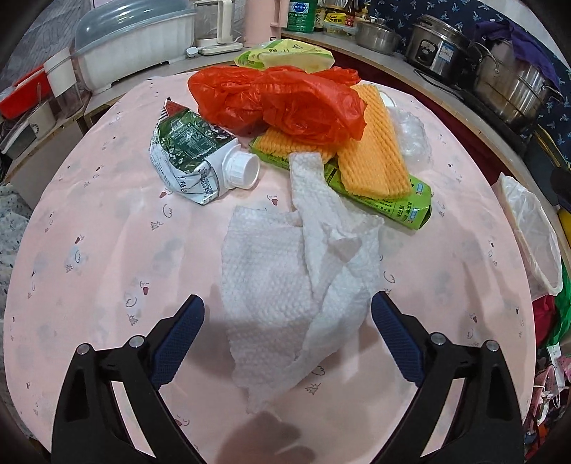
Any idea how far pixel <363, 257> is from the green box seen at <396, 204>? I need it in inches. 2.1
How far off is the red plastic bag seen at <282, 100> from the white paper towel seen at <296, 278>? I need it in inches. 4.5
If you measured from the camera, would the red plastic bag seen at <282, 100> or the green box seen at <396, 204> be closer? red plastic bag
